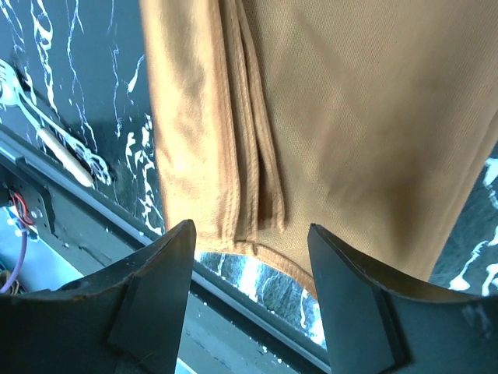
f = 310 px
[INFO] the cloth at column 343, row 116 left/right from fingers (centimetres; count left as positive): -4
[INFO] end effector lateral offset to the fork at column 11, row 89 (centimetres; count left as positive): 24
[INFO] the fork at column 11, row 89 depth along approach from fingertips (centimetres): 19
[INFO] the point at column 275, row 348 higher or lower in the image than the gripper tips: lower
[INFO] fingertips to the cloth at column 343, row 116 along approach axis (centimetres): 3
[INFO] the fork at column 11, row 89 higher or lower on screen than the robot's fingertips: higher
